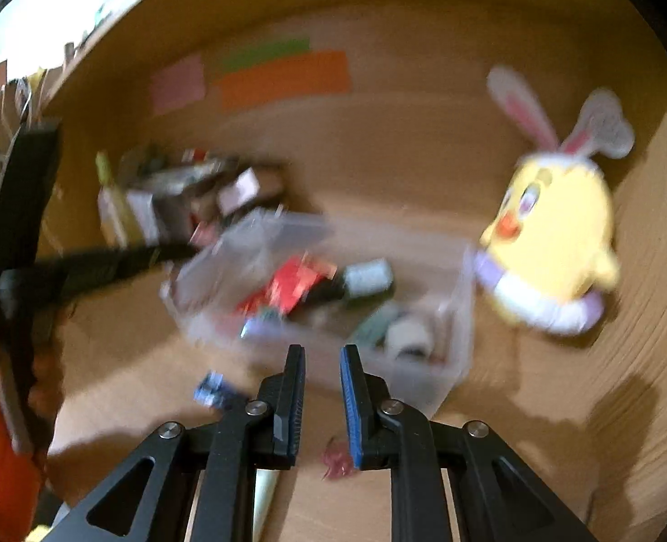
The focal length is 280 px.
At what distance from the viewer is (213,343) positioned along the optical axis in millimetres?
257

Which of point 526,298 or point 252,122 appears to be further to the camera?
point 252,122

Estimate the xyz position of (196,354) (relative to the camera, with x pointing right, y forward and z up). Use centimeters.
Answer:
(-14.4, 26.1, -8.7)

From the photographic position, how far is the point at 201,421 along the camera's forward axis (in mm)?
199

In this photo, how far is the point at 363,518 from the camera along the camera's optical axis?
13.2 cm

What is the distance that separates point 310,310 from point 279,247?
4.08 inches

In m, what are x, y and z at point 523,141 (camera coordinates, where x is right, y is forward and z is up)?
(0.231, 0.256, 0.159)

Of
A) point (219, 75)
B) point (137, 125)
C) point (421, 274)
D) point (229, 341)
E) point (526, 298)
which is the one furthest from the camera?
point (137, 125)

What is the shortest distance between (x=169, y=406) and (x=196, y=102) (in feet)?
1.50

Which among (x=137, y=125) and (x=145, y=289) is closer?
(x=145, y=289)

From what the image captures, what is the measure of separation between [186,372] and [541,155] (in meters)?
0.41

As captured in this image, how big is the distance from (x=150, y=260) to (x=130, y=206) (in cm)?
29.8

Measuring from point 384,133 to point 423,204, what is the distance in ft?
0.36

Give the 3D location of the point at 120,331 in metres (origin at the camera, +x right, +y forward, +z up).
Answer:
(-0.286, 0.292, -0.078)

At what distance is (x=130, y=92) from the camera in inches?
15.27

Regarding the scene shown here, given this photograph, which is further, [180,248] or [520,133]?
[520,133]

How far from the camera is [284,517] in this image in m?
0.13

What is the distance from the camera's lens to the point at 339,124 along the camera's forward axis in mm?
338

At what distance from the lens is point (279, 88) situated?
0.33m

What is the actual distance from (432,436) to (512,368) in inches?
8.48

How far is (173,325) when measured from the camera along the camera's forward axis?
29.8 cm

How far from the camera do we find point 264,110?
357 mm

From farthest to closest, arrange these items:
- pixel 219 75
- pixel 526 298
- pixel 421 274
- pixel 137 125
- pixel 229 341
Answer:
1. pixel 137 125
2. pixel 219 75
3. pixel 421 274
4. pixel 229 341
5. pixel 526 298
